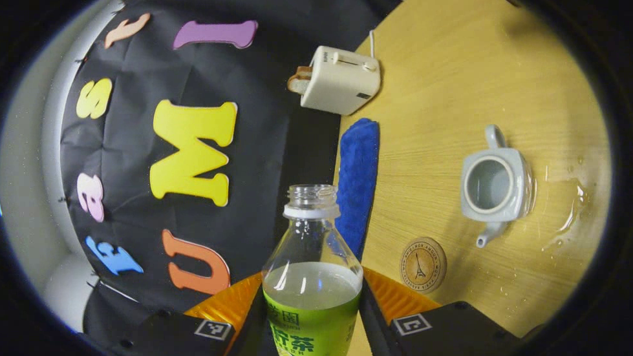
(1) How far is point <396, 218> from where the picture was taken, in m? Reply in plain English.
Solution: The image puts point <396, 218> at a depth of 0.310 m.
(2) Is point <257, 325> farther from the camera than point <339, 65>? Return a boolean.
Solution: False
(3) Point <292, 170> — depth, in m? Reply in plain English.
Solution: In this image, the depth of point <292, 170> is roughly 0.530 m.
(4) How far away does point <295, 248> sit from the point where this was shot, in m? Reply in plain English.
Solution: The camera is separated from point <295, 248> by 0.094 m.
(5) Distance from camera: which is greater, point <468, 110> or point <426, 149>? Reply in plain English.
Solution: Depth comparison of point <468, 110> and point <426, 149>: the farther is point <426, 149>.
